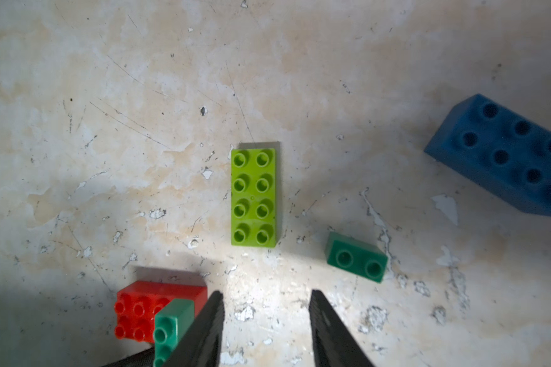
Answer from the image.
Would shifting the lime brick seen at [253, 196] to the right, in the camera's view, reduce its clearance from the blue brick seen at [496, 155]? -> yes
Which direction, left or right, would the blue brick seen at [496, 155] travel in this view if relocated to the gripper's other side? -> left
